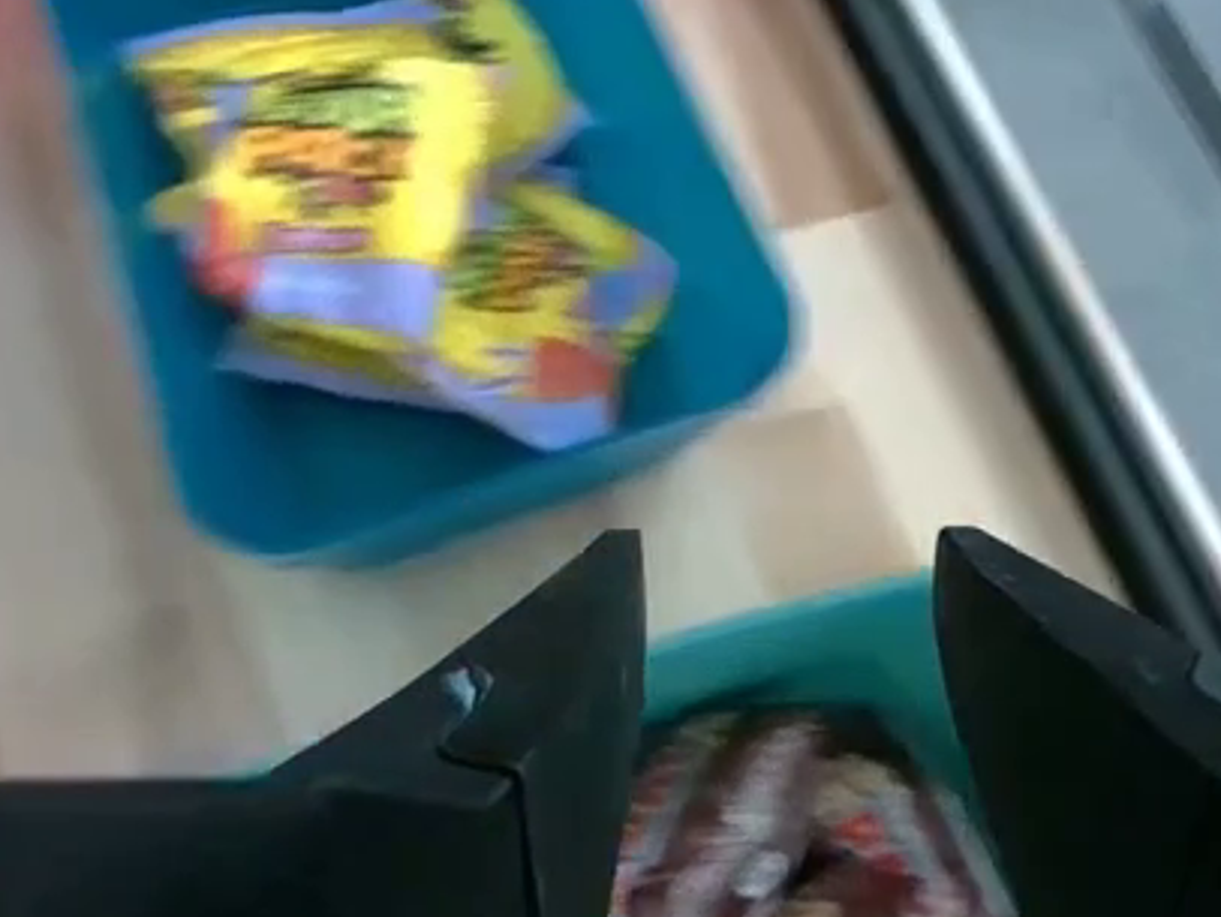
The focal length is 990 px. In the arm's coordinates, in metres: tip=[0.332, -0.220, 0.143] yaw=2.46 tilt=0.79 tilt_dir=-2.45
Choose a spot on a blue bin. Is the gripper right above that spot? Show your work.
Blue bin: pixel (323, 479)
Where the gripper would land: (692, 692)
Gap right in the picture ~ -0.085 m
Gap up in the picture ~ 0.056 m
Picture right, in the arm's axes = (cos(yaw), sin(yaw)) = (cos(2.46), sin(2.46)) = (-0.777, 0.630)
Picture up, in the arm's axes = (-sin(yaw), cos(yaw)) = (-0.630, -0.777)
Move = gap right * picture right + gap up * picture up = -0.085 * (-0.777, 0.630) + 0.056 * (-0.630, -0.777) = (0.031, -0.097) m
Goal = tip + move = (0.332, -0.220) + (0.031, -0.097) = (0.363, -0.317) m
Distance to move = sqrt(0.031**2 + (-0.097)**2) = 0.102 m
Lined up (within 0.02 m)? 0.102 >= 0.02, so no
